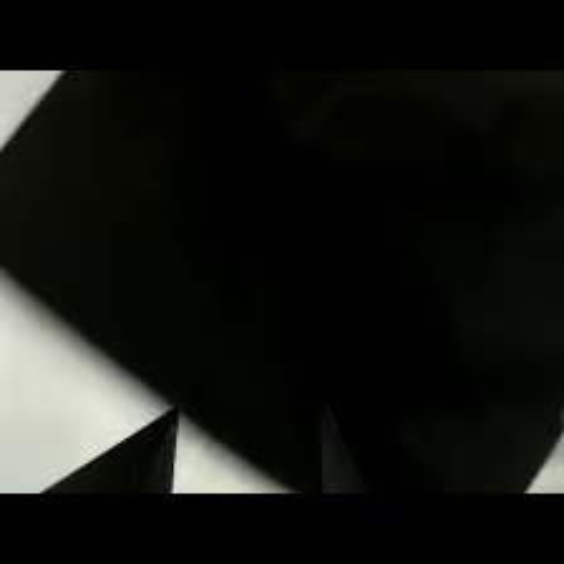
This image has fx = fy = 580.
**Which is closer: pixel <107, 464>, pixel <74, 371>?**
pixel <107, 464>

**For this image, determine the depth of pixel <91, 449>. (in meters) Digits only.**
0.322

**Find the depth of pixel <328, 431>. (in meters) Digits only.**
0.182

